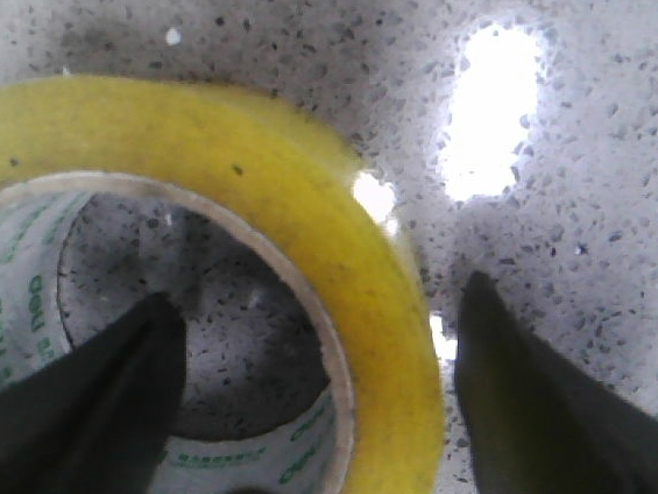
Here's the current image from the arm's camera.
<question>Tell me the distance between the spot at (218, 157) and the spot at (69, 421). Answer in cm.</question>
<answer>About 4.1 cm, straight-line.</answer>
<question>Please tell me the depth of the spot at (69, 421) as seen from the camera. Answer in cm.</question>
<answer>Depth: 7.5 cm.</answer>
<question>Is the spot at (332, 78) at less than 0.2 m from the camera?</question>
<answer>yes</answer>
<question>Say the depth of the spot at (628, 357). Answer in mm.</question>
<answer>Maybe 139 mm.</answer>
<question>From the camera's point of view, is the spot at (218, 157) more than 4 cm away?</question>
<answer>yes</answer>
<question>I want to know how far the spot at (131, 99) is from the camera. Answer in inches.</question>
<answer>Close to 3.4 in.</answer>
